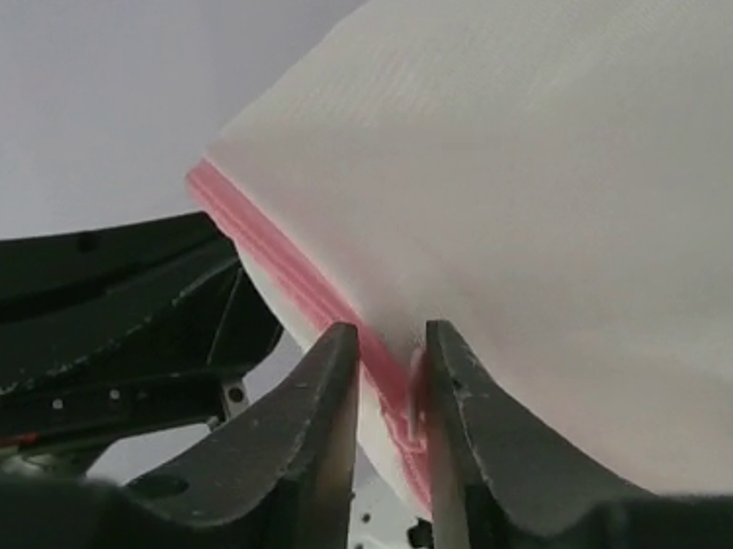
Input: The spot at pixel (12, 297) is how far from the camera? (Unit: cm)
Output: 24.2 centimeters
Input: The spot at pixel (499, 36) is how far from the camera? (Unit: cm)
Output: 16.2 centimeters
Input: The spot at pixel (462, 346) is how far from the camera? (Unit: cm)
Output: 12.8 centimeters
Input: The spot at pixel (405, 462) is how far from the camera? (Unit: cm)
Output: 15.4 centimeters
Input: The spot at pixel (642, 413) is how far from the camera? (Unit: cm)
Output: 16.5 centimeters
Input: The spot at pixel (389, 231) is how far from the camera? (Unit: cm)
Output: 16.2 centimeters
